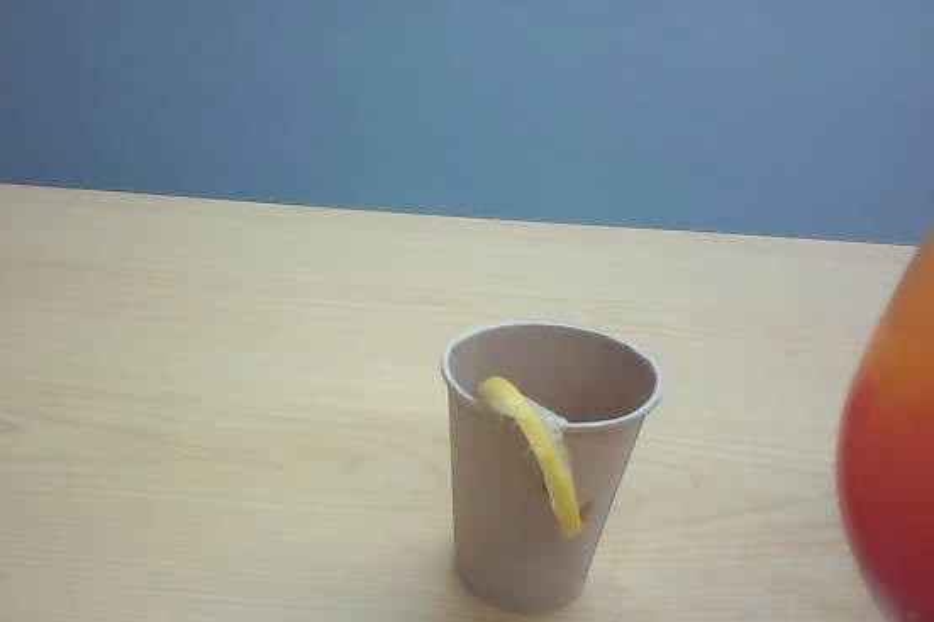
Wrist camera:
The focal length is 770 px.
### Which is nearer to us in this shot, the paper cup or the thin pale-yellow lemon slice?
the thin pale-yellow lemon slice

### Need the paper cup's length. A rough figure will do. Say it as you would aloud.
eleven centimetres

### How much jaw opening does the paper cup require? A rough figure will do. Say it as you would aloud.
six centimetres

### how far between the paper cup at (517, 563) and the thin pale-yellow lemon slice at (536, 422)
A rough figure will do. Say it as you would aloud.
eight centimetres

